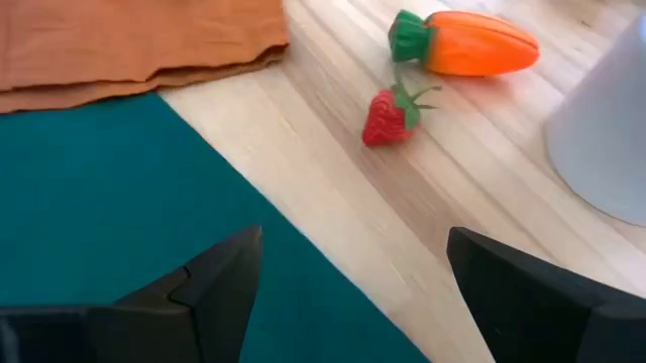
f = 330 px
| the strawberry seen at (x=390, y=116) distance (gripper tips) | 10.0 cm |
| the carrot seen at (x=463, y=43) left-right offset relative to the gripper | 7.8 cm right |
| the carrot seen at (x=463, y=43) forward offset from the gripper tips along the gripper's pointing direction | 12.3 cm |
